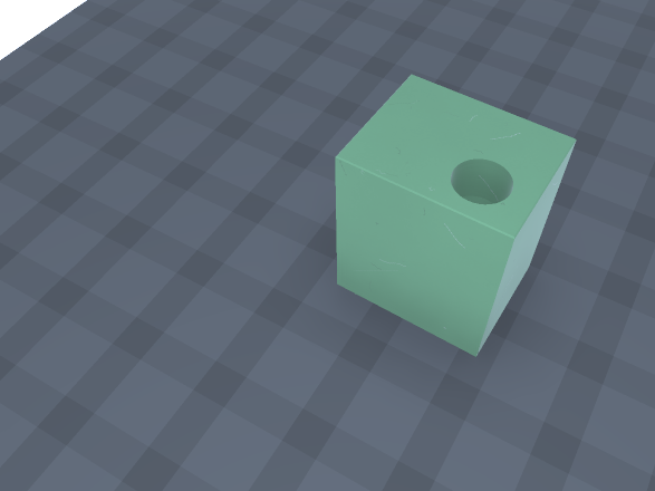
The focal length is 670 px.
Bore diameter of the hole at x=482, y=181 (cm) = 2.2
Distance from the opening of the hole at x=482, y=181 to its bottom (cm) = 2.0
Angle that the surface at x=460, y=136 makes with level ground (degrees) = 0
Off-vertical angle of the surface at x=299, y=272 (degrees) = 90
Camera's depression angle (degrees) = 52
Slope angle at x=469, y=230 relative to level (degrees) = 90
